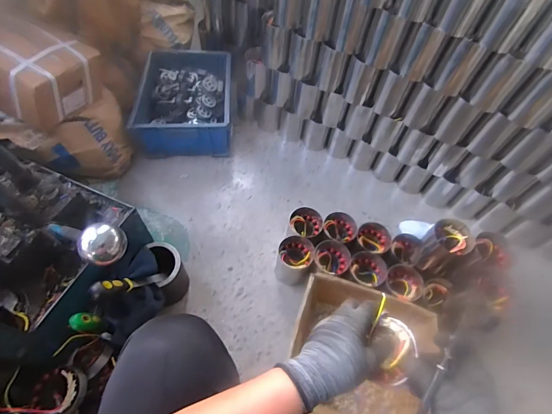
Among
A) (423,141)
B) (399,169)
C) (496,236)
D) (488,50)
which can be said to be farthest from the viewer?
(399,169)

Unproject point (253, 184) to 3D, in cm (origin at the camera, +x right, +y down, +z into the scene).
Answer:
(-7.3, -7.5, 107.0)

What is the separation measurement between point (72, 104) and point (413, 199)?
42.23 inches

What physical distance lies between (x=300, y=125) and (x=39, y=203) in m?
0.78

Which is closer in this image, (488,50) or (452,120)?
(488,50)

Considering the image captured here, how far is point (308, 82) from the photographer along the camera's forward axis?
97.2cm

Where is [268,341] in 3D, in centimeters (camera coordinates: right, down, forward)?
(-2.0, 33.9, 81.9)

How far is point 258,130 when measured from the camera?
1.23m

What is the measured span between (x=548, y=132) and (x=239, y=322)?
2.863ft

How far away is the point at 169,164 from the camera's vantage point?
42.48 inches

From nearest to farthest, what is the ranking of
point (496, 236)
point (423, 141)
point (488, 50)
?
point (488, 50) < point (496, 236) < point (423, 141)

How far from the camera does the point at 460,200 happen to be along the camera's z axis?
103.0cm

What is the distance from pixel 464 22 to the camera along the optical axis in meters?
0.66

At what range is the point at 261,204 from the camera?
40.65 inches

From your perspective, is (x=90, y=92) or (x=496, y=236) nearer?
(x=496, y=236)

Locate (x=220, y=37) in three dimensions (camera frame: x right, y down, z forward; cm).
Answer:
(-20.9, -63.5, 121.4)

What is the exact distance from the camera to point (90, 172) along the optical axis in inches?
39.15

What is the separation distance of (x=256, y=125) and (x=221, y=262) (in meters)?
0.56

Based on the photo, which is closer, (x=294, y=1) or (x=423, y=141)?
(x=294, y=1)

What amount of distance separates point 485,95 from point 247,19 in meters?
0.80

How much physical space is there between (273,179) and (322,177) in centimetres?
17.4

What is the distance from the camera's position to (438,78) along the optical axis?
0.78 m

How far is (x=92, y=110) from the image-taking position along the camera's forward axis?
0.92 m
